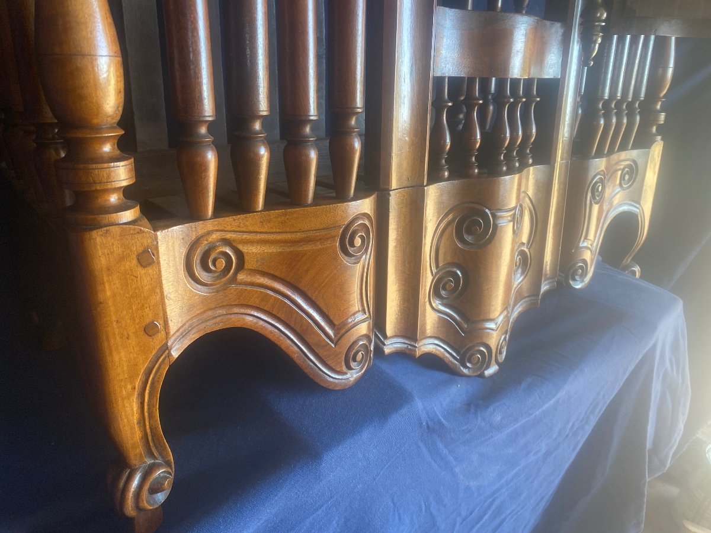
The point at (435, 234) or the scrolled foot seen at (141, 487), which one's closer? Answer in a sentence. The scrolled foot seen at (141, 487) and the point at (435, 234) differ in depth, and the closer of them is the scrolled foot seen at (141, 487).
Which object lies further away from the lens, the point at (349, 423) or the point at (155, 359)? Answer in a sentence. From the camera's viewpoint, the farther of the point at (349, 423) and the point at (155, 359) is the point at (349, 423).
i need the depth for the point at (338, 132)
Answer in a sentence. The distance from the camera to the point at (338, 132) is 0.624 m.
distance from the scrolled foot seen at (141, 487) to the point at (338, 132)? Answer in a sentence. Taking depth into account, the scrolled foot seen at (141, 487) and the point at (338, 132) are 0.366 m apart.
